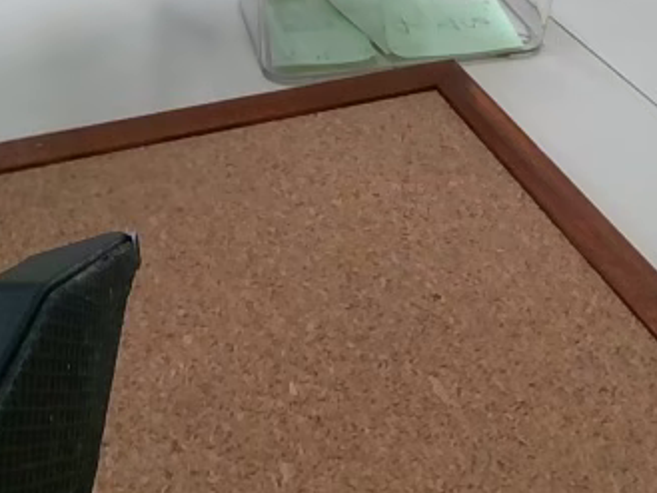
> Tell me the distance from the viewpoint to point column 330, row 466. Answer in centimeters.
20.7 cm
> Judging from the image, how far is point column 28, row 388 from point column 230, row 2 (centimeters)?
37.6 cm
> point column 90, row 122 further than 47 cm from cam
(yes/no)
no
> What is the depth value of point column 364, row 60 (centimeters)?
36.3 cm
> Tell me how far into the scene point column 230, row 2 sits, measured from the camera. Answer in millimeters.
415 mm
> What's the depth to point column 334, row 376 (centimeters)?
22.7 cm
